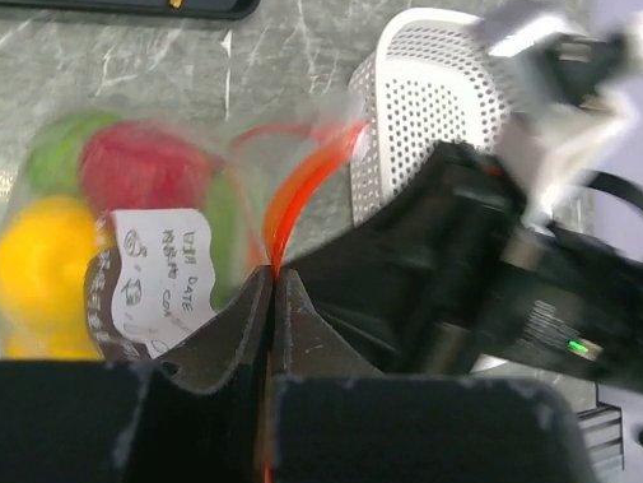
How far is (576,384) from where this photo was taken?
0.742m

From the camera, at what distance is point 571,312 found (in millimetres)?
191

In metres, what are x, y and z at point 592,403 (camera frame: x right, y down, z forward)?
(0.403, 0.240, 0.766)

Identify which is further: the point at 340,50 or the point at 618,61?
the point at 340,50

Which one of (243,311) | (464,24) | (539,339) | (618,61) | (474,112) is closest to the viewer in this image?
(243,311)

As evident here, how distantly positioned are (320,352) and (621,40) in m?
0.139

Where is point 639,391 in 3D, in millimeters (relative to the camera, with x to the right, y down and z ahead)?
(129, 61, 210)

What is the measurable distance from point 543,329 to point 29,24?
0.413 metres

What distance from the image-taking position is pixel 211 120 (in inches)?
17.74

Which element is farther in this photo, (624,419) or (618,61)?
(624,419)

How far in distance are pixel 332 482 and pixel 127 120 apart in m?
0.430

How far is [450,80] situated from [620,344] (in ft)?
1.544

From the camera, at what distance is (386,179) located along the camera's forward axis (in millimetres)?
444

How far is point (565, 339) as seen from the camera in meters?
0.194

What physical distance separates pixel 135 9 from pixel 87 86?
3.05 inches

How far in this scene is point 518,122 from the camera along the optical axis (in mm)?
187

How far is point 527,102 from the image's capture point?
0.566 ft

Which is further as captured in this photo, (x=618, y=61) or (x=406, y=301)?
(x=406, y=301)

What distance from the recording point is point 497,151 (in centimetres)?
20.1

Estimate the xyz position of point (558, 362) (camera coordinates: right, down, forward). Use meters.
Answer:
(0.093, 0.047, 0.201)

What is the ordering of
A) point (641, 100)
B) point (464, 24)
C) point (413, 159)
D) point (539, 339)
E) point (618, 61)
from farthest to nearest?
1. point (641, 100)
2. point (413, 159)
3. point (464, 24)
4. point (539, 339)
5. point (618, 61)

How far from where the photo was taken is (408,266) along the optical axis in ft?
0.618

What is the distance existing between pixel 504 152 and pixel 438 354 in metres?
0.082
